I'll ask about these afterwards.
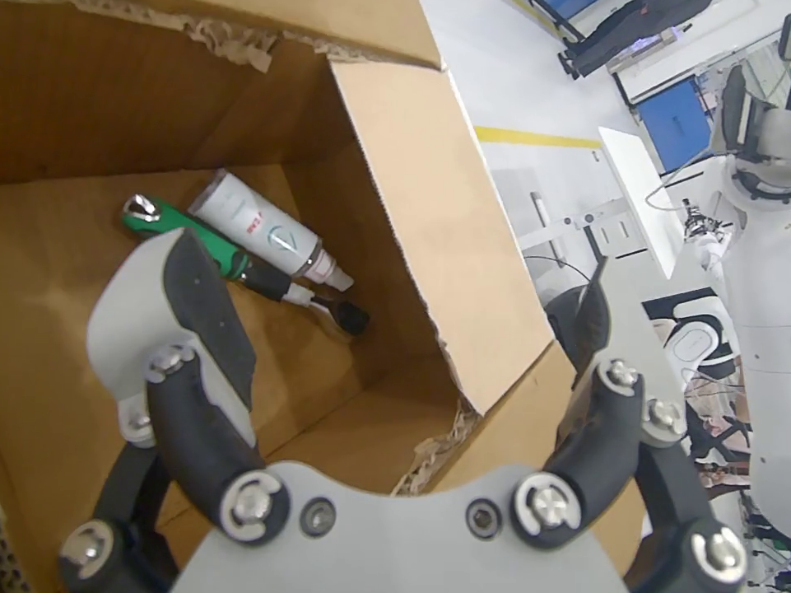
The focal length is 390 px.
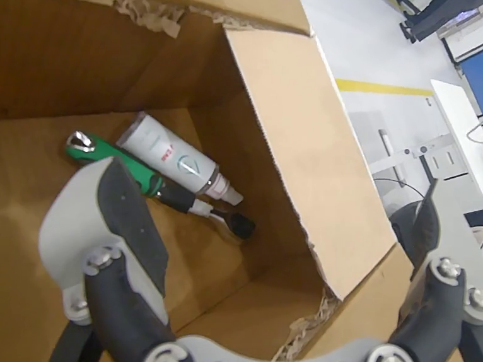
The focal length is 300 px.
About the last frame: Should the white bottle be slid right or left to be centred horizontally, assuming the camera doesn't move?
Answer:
right
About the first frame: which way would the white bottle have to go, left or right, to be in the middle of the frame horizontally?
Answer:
right
